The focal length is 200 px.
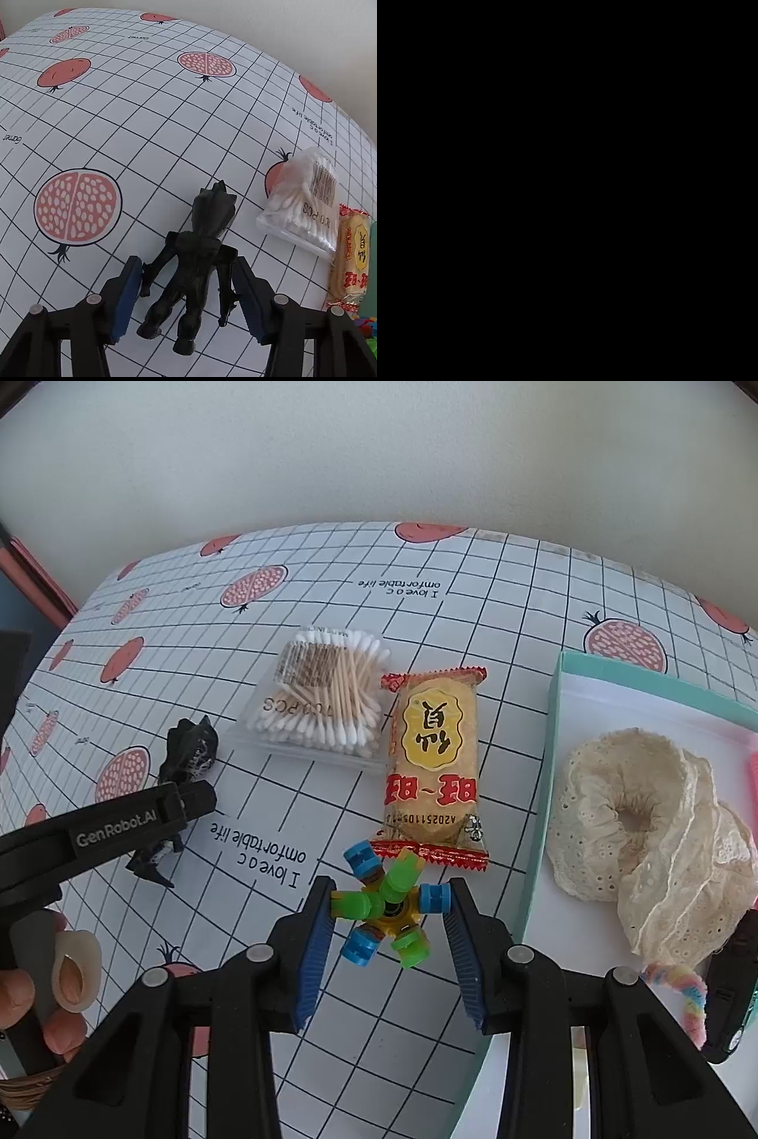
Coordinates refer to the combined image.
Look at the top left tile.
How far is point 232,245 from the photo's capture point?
13.6cm

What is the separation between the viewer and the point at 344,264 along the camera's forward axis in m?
0.124

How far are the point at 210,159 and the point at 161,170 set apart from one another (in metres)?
0.040

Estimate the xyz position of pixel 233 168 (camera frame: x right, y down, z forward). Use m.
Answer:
(0.036, -0.016, 0.160)

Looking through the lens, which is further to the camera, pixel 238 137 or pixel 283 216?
pixel 238 137

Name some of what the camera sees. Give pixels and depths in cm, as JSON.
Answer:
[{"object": "pomegranate tablecloth", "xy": [87, 114], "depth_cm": 16.0}]

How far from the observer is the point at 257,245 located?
139 millimetres

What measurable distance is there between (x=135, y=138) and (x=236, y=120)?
9.5 cm

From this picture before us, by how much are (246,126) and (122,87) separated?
5.04 inches

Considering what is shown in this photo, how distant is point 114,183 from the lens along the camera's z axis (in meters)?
0.140

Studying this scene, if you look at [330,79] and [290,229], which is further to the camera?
[330,79]

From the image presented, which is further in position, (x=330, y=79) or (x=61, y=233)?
(x=330, y=79)

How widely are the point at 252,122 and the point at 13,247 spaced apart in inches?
9.38

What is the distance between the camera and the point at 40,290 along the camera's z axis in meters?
0.100

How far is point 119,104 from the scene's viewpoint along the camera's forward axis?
0.554 ft

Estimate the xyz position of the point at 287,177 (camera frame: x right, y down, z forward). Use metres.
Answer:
(0.076, -0.010, 0.143)

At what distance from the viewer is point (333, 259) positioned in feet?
0.444

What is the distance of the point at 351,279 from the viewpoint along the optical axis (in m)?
0.114
